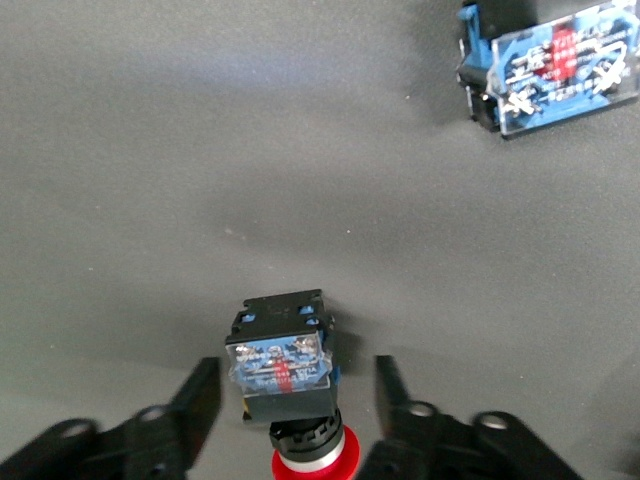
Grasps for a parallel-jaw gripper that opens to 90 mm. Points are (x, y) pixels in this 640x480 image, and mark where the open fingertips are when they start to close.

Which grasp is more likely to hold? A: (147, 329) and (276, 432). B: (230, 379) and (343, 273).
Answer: B

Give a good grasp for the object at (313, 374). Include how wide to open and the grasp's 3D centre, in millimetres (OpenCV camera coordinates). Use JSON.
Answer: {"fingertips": [[226, 265], [353, 387]], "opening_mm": 75, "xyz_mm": [-11, 34, 153]}

